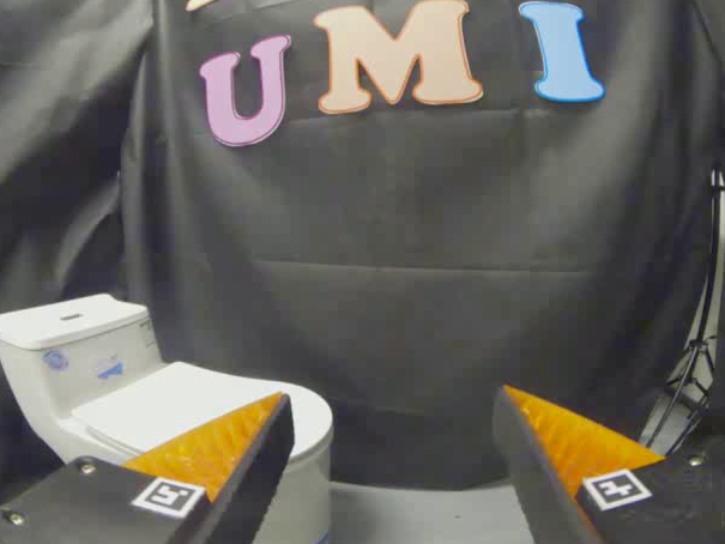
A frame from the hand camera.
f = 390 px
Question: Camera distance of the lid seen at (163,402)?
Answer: Depth: 0.680 m.

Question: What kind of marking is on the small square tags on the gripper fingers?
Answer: Each tag has a blocky black-and-white pattern, like a coded marker.

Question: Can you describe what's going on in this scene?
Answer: A white toilet with its lid closed stands on the left in front of a draped black cloth. Colourful cut-out letters hang on the cloth, and part of a dark stand shows at the right edge. Two black and orange gripper fingers reach in from the bottom.

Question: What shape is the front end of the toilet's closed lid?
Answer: The front end of the lid is rounded.

